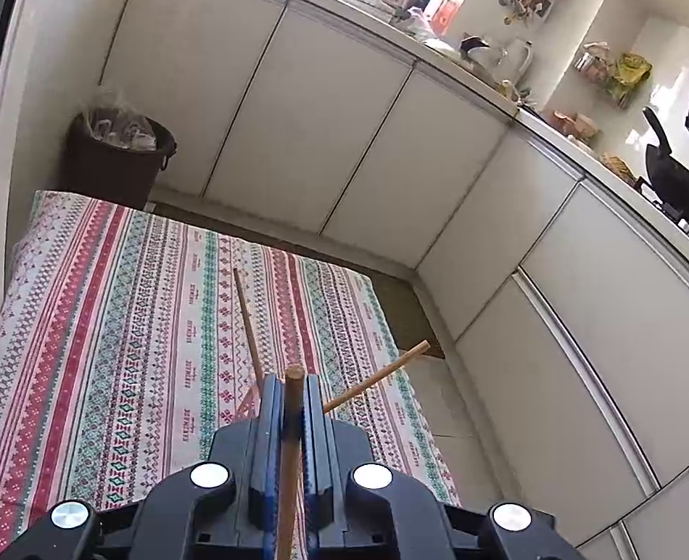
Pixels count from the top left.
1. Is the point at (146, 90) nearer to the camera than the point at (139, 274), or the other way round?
the point at (139, 274)
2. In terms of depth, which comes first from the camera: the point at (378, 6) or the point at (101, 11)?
the point at (101, 11)
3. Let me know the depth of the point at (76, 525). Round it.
2 inches
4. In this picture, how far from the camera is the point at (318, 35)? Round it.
42 inches
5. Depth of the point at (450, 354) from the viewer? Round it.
54 inches
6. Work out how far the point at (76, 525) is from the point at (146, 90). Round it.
48 inches
